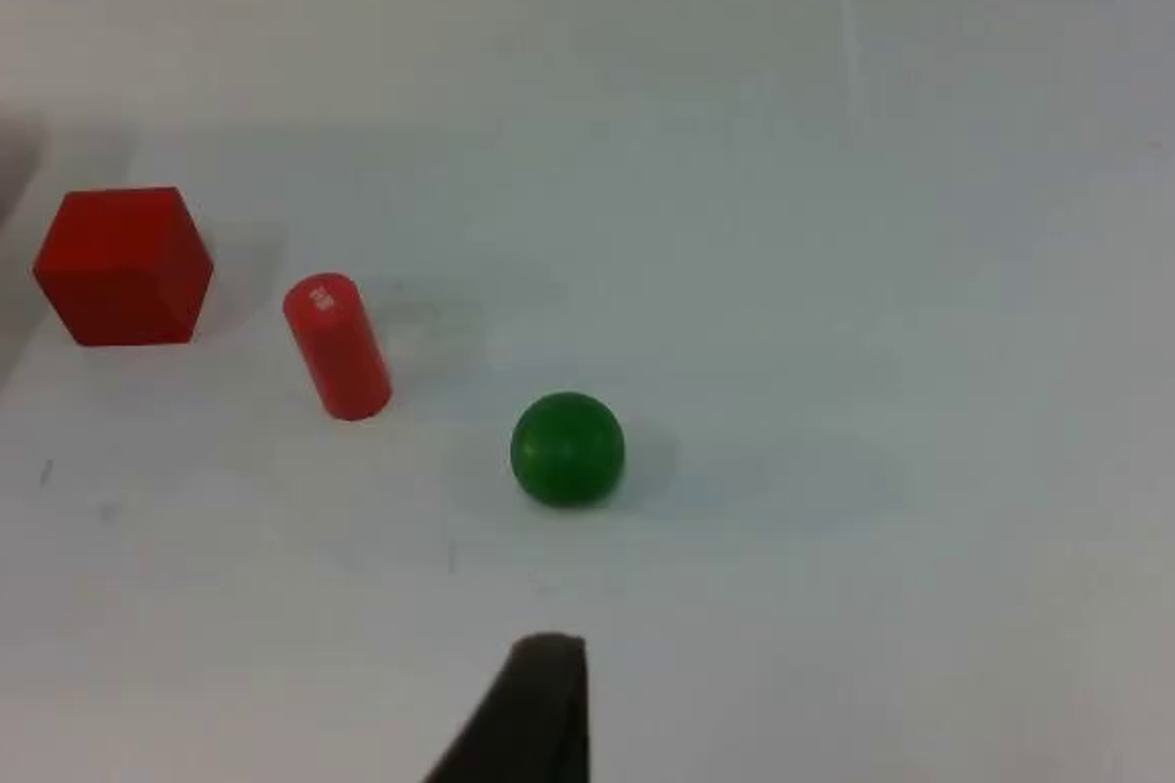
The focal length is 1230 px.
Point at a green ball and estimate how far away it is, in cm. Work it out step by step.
Pixel: (566, 448)
Opposite edges: (511, 450), (625, 450)
Size in pixels = 625 - 511 = 114 px
Real size ≈ 4.3 cm
Distance = focal length · real size / size in pixels = 1230 · 4.3 / 114 = 46.4 cm
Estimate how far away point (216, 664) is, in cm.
44.2
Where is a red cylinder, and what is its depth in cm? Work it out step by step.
Pixel: (340, 348)
Opposite edges: (304, 360), (372, 333)
Size in pixels = √((372 - 304)² + (360 - 333)²) = 73 px
Real size ≈ 2.8 cm
Distance = focal length · real size / size in pixels = 1230 · 2.8 / 73 = 47.2 cm
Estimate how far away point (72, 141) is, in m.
0.647
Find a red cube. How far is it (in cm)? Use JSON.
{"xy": [125, 265], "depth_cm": 51.0}
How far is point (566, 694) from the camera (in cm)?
10.1
